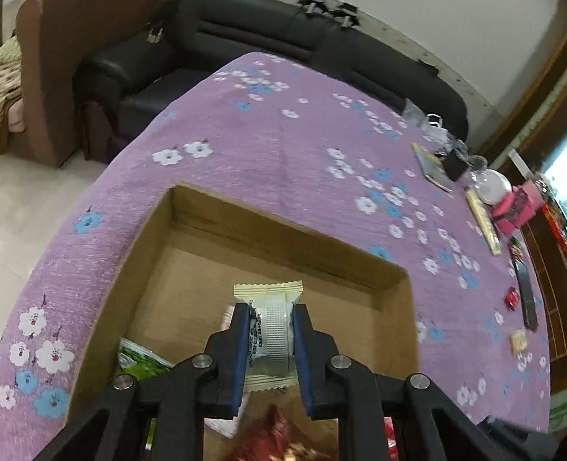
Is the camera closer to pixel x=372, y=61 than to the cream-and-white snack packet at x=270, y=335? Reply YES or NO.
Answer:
NO.
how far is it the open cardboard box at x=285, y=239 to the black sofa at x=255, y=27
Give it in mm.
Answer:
~1299 mm.
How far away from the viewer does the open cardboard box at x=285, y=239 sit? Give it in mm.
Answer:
~186 mm.
